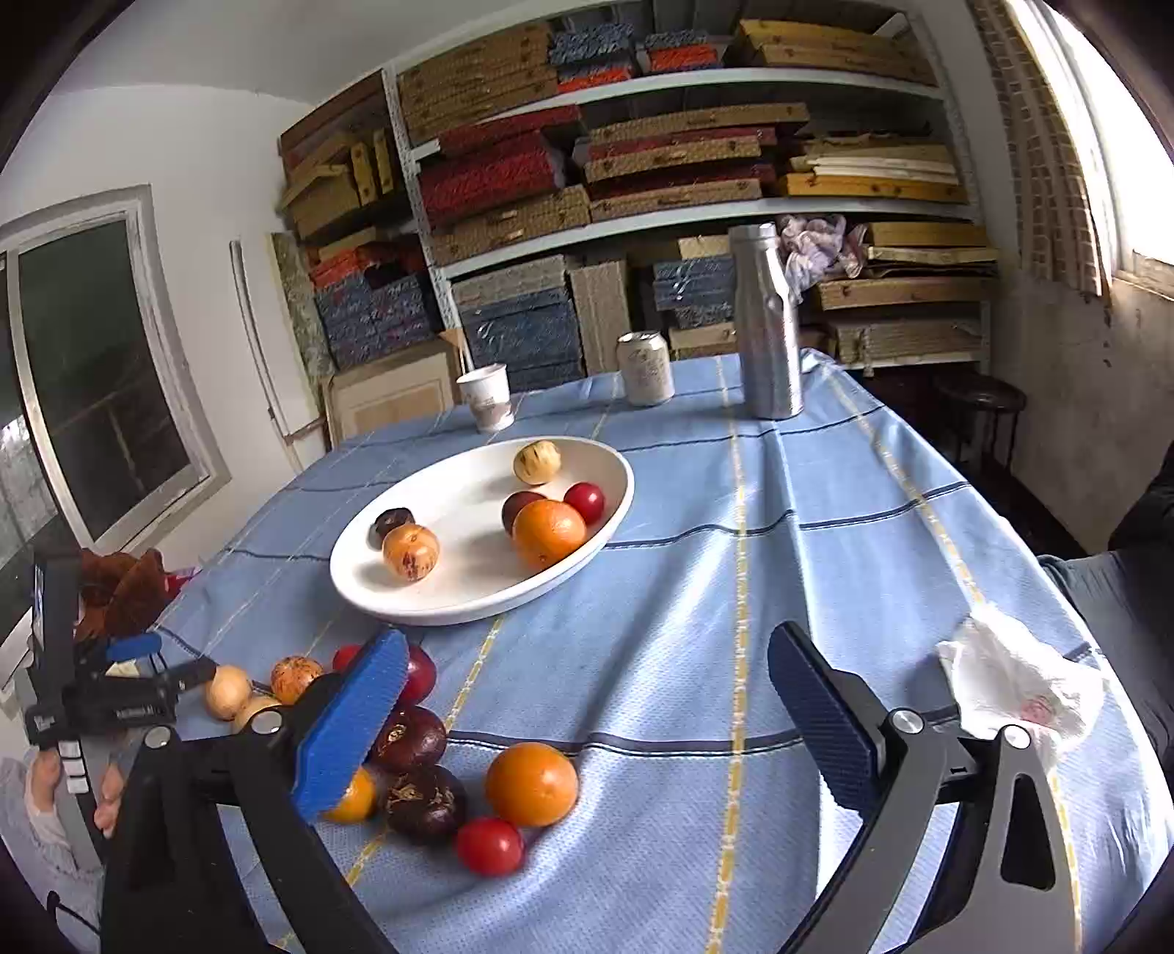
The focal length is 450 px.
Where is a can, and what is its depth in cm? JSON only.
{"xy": [642, 352], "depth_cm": 53.3}
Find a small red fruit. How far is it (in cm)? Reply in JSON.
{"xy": [491, 846], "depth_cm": 13.2}
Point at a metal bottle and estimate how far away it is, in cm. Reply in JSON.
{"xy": [764, 306], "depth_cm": 40.6}
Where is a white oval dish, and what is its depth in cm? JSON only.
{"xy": [478, 577], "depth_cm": 31.4}
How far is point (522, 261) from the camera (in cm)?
134.3
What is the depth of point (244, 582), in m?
0.403
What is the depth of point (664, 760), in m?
0.174
